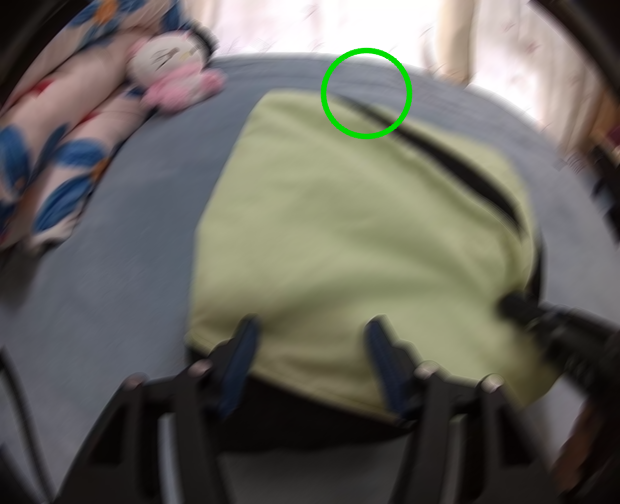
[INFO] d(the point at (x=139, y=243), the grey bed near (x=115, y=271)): 3.9 cm
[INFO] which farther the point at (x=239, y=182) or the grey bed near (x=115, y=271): the grey bed near (x=115, y=271)
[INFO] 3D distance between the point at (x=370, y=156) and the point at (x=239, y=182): 11.1 cm
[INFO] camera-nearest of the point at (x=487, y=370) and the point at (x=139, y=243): the point at (x=487, y=370)
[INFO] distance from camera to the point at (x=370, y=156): 18.6 cm
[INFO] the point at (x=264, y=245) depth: 13.3 cm
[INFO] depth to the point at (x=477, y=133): 36.9 cm
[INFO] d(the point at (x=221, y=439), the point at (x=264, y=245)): 13.8 cm
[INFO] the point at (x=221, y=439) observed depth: 12.5 cm
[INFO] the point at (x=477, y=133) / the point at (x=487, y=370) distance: 49.9 cm
